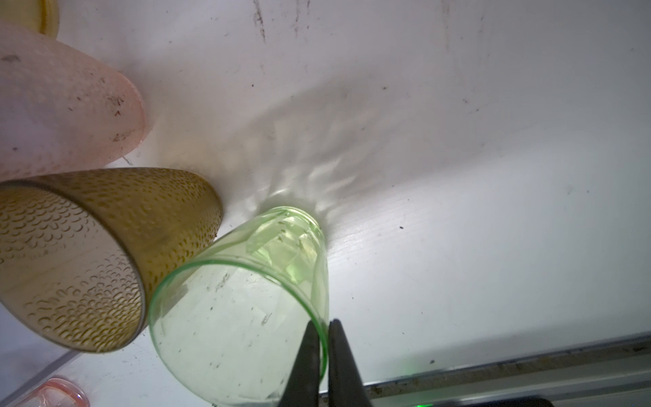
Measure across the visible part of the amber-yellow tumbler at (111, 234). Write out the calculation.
Real size ≈ 7.3 cm
Endpoints: (111, 169), (111, 350)
Apparent size = 350 − 169 = 181 px
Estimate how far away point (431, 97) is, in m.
0.124
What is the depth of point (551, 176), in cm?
12.9
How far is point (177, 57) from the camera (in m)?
0.130
